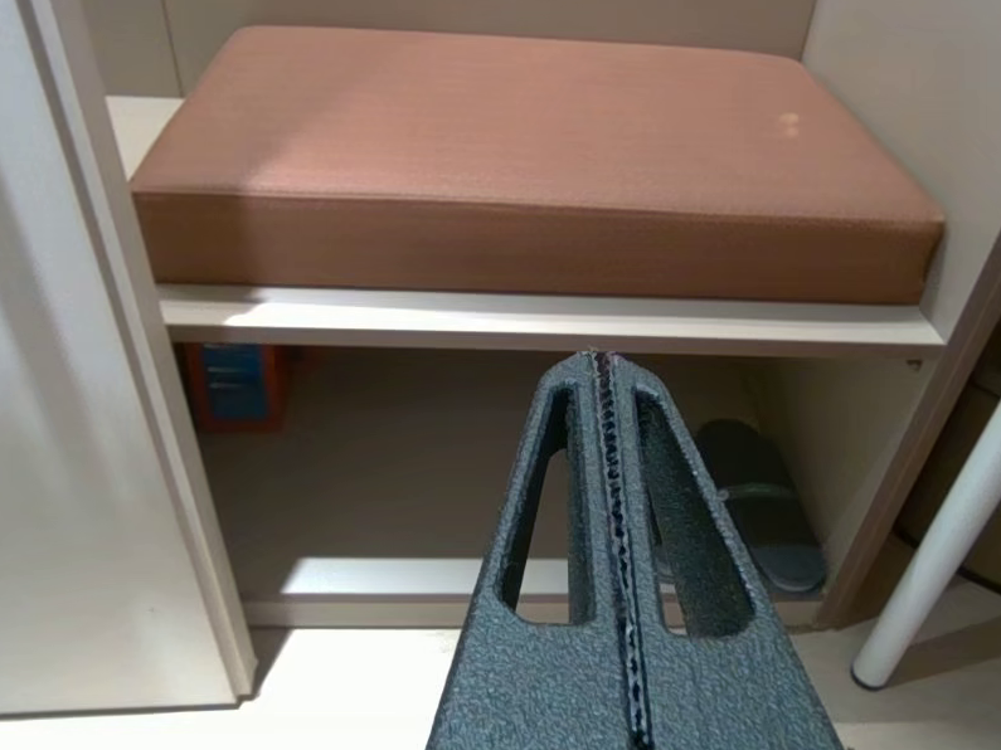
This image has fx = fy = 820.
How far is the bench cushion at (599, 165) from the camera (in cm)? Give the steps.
True size: about 66.5 cm
Endpoints: (148, 152), (907, 174)
Apparent size = sqrt((907 - 148)^2 + (174 - 152)^2) = 759 px
Depth = focal length * true size / apparent size = 820 * 66.5 / 759 = 71.8 cm
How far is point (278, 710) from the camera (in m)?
0.857
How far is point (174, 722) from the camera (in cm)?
83.6
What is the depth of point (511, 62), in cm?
90.2
